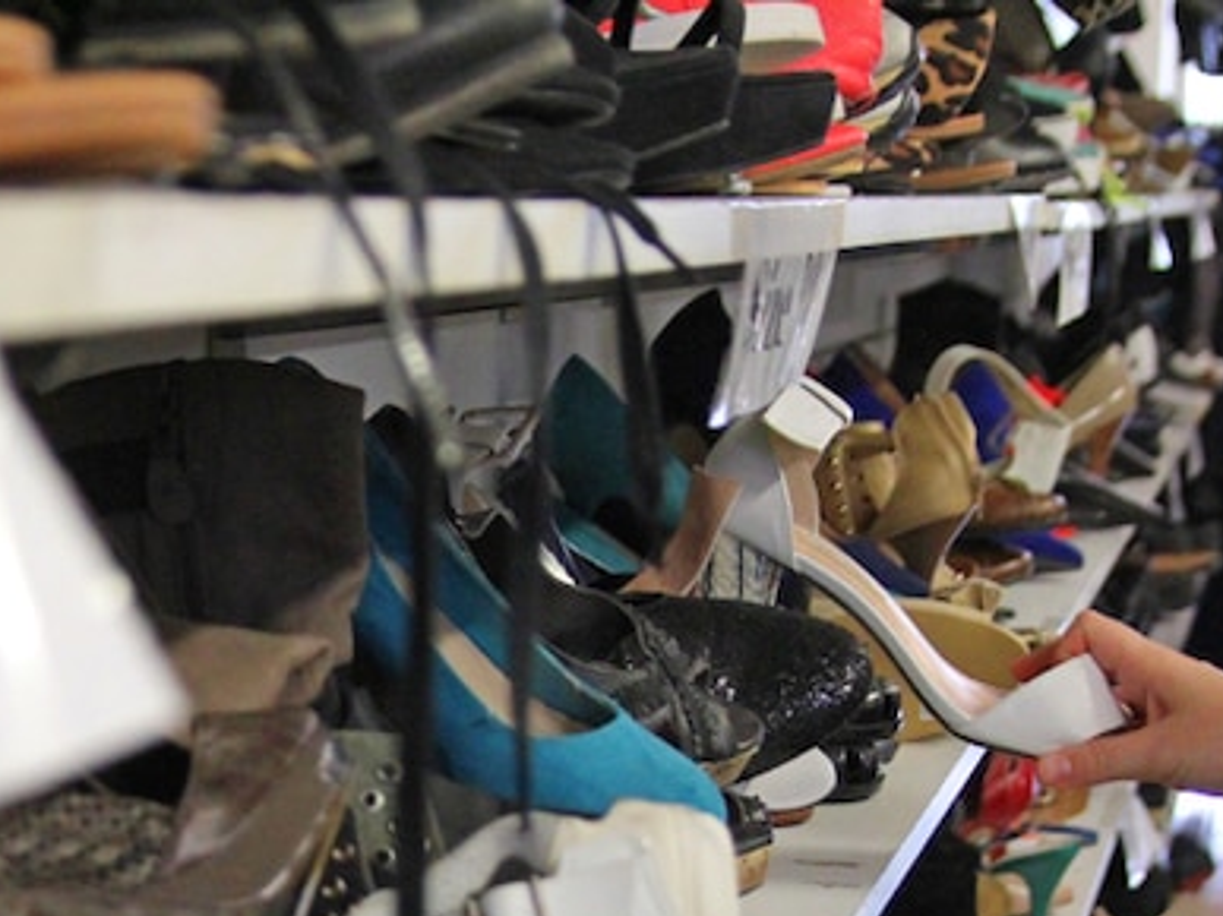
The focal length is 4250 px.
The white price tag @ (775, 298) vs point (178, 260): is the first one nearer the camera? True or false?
false

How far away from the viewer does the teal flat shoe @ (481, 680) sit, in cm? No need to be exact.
158 centimeters

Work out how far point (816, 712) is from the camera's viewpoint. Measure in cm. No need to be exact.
171 centimeters

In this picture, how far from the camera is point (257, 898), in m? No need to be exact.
1.28 meters

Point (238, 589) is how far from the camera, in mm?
1466 millimeters

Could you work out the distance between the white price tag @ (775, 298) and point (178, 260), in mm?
717 millimeters

